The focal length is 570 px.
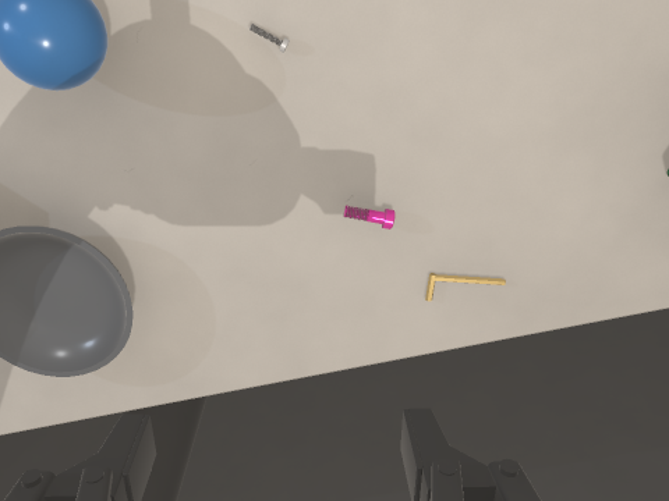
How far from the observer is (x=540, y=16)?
0.236m

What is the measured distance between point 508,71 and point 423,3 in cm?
4.6

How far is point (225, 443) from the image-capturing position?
2.580 ft

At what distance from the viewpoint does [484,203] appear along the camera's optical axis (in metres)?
0.268

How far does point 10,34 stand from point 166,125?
2.74 inches

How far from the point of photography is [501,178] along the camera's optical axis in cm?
26.3

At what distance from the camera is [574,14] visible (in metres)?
0.236

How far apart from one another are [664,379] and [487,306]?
1.846ft

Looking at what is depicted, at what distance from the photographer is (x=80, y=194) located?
26.1 centimetres

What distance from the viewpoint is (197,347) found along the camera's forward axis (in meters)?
0.296

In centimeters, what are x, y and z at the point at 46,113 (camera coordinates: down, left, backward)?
(-6.0, 12.7, -24.6)

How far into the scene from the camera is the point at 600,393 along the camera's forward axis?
2.370ft

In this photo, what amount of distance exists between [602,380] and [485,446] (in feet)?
0.617

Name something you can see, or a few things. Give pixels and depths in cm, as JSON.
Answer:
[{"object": "hex key", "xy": [459, 279], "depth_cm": 27.9}, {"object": "ball", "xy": [48, 32], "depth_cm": 19.7}, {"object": "bolt", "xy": [271, 38], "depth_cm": 23.3}, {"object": "bowl", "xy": [45, 301], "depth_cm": 27.9}]

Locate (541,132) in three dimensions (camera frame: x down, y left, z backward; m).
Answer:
(-0.052, -0.092, -0.255)
